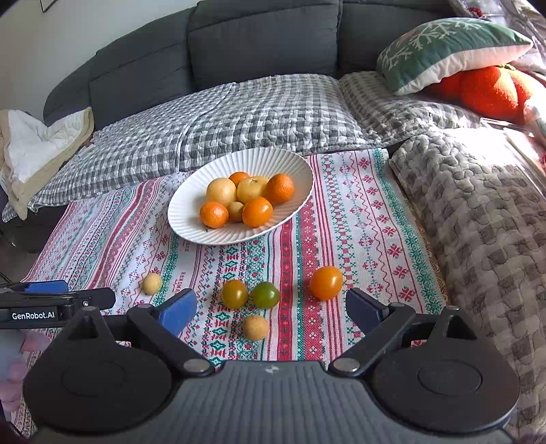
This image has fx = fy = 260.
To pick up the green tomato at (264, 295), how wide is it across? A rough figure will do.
29 mm or so.

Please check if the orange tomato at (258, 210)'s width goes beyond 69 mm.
Nope

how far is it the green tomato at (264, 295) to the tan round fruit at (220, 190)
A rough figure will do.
roughly 163 mm

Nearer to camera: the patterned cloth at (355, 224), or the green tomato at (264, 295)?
Going with the green tomato.

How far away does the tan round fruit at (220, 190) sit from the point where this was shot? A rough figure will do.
Approximately 339 mm.

